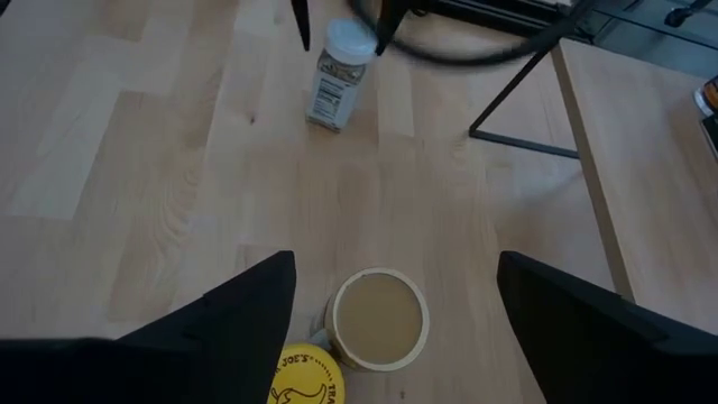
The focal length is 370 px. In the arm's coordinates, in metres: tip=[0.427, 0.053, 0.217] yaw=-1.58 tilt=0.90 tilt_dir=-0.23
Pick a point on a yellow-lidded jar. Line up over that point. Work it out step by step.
Yellow-lidded jar: pixel (305, 376)
Spot straight below the gripper: (330, 330)
Offset right in the picture ≈ -0.012 m
Offset up in the picture ≈ -0.023 m
Picture right, in the arm's axes = (cos(yaw), sin(yaw)) = (cos(-1.58), sin(-1.58)) = (-0.009, -1.000)
Picture up, in the arm's axes = (-sin(yaw), cos(yaw)) = (1.000, -0.009)
Move = offset right · picture right + offset up · picture up = -0.012 · (-0.009, -1.000) + (-0.023) · (1.000, -0.009) = (-0.023, 0.012) m
Goal = tip + move = (0.427, 0.053) + (-0.023, 0.012) = (0.404, 0.065) m
Length of the move = √((-0.023)² + 0.012²) = 0.026 m
Already lined up (within 0.02 m)? 0.026 ≥ 0.02, so no
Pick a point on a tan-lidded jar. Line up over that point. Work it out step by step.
Tan-lidded jar: pixel (381, 320)
Spot straight below the gripper: (330, 330)
Offset right in the picture ≈ 0.030 m
Offset up in the picture ≈ 0.007 m
Picture right, in the arm's axes = (cos(yaw), sin(yaw)) = (cos(-1.58), sin(-1.58)) = (-0.009, -1.000)
Picture up, in the arm's axes = (-sin(yaw), cos(yaw)) = (1.000, -0.009)
Move = offset right · picture right + offset up · picture up = 0.030 · (-0.009, -1.000) + 0.007 · (1.000, -0.009) = (0.007, -0.030) m
Goal = tip + move = (0.427, 0.053) + (0.007, -0.030) = (0.434, 0.023) m
Length of the move = √(0.007² + (-0.030)²) = 0.031 m
Already lined up (within 0.02 m)? 0.031 ≥ 0.02, so no
